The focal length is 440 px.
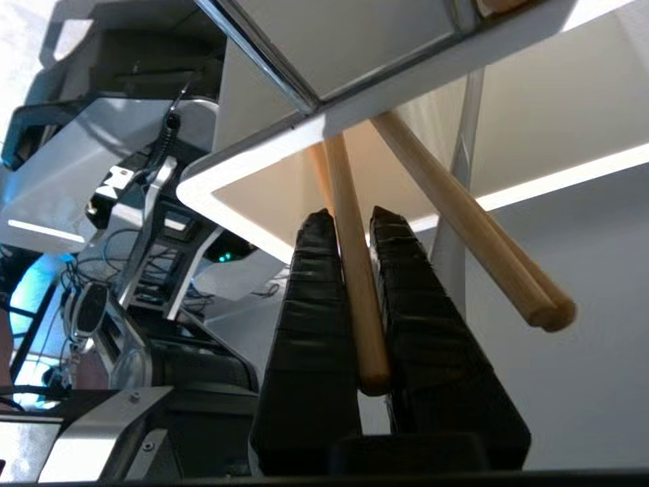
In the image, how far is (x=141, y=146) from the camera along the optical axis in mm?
625

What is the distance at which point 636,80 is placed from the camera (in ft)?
0.471

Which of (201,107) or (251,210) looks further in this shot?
(201,107)

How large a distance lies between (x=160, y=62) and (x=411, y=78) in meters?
0.580

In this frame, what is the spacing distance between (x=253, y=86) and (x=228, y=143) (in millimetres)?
24

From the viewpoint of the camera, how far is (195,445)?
0.441 metres

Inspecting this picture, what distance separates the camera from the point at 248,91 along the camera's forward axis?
160mm

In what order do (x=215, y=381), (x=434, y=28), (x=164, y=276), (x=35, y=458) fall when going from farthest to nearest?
(x=164, y=276), (x=215, y=381), (x=35, y=458), (x=434, y=28)

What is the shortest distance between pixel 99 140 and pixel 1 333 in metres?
0.960

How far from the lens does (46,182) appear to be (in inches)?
27.22

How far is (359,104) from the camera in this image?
118 millimetres

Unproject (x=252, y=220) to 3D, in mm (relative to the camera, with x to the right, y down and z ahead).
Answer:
(-28, -9, 169)

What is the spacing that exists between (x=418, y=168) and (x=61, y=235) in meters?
0.895

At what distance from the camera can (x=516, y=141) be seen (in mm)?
162

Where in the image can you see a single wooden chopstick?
[358,284]

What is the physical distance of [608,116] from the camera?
14.6 cm

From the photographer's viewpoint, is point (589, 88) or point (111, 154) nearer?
point (589, 88)

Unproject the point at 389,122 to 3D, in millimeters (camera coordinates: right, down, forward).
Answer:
(17, -33, 121)
